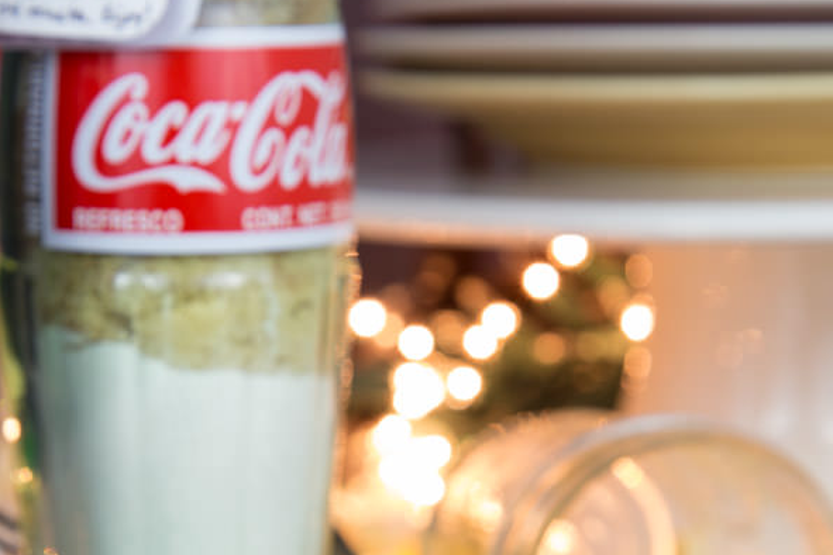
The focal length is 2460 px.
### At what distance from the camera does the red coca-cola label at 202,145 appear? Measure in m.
0.428 m.

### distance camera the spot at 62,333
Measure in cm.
About 44.8 cm.

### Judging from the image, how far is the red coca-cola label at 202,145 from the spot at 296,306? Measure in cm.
I'd say 3.7 cm.

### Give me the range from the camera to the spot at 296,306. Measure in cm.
I'd say 45.0 cm.

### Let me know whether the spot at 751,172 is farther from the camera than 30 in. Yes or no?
no

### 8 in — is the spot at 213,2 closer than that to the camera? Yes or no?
no

